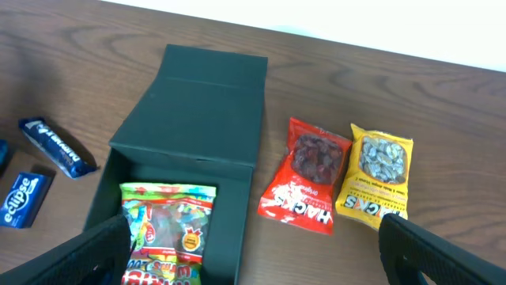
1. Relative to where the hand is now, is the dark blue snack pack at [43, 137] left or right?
left
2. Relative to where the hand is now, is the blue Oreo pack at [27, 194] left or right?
left
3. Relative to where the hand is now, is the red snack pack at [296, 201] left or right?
right
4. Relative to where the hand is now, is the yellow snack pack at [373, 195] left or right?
right
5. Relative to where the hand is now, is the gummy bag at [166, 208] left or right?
left
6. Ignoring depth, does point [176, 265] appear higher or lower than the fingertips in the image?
Lower
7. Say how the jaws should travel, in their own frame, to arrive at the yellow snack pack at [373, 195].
Right: 18.6cm, down: 16.6cm, forward: 25.1cm
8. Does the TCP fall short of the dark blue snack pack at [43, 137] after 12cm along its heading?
Yes
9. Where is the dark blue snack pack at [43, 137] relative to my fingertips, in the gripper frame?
Left: 32.8cm, down: 8.9cm, forward: 29.1cm
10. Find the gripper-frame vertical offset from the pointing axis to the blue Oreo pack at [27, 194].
Down: 15.4cm
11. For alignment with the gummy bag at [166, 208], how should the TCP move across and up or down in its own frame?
Left: 12.4cm, down: 17.1cm
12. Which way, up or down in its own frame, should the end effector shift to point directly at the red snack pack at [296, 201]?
Down
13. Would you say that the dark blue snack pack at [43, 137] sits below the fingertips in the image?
No
